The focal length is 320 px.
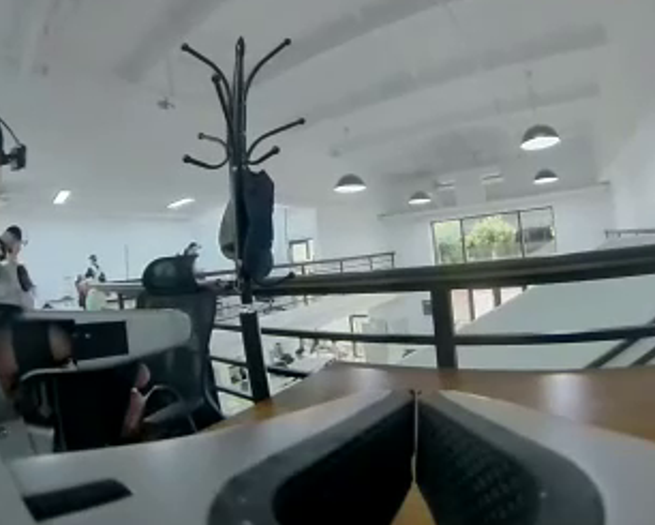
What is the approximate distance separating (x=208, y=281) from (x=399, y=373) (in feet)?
3.037

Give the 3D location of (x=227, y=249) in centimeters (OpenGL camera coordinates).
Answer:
(-27.4, 3.3, -90.3)

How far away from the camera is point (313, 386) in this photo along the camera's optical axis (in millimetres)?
911

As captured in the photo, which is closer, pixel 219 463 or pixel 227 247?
pixel 219 463

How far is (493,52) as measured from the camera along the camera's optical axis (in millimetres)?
3345

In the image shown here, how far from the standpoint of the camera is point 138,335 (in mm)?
185

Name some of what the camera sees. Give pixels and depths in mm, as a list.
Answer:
- table (576, 401): 508 mm

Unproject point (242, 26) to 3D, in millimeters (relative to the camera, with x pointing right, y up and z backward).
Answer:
(-1057, 2542, -3121)

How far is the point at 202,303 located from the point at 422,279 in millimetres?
951

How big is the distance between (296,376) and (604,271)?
124.7 cm

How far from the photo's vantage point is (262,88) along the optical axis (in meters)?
4.382

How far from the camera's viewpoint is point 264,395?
870 mm

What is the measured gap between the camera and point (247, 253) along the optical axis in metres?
0.819

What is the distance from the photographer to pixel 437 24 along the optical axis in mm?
3013

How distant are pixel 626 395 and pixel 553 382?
175 millimetres

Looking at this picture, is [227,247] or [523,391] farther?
[227,247]

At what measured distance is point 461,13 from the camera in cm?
279.7
